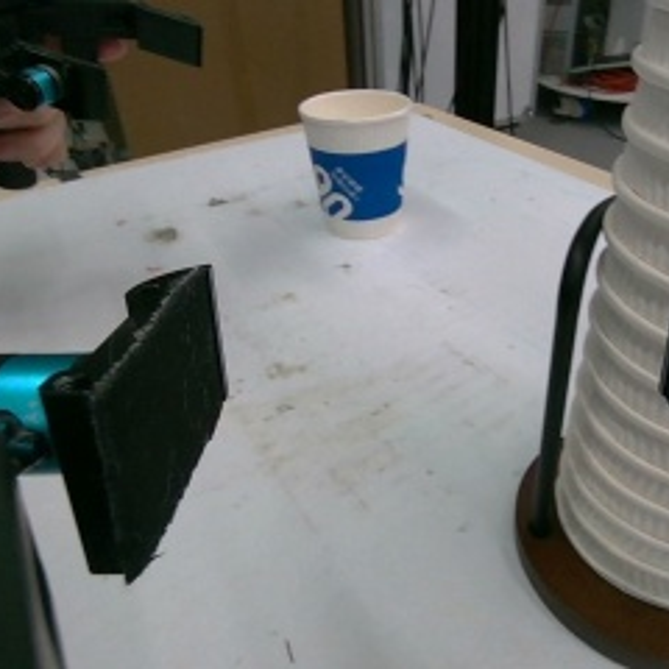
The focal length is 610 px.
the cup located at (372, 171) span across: 6 cm
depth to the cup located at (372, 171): 42 cm
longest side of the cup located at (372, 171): 12 cm
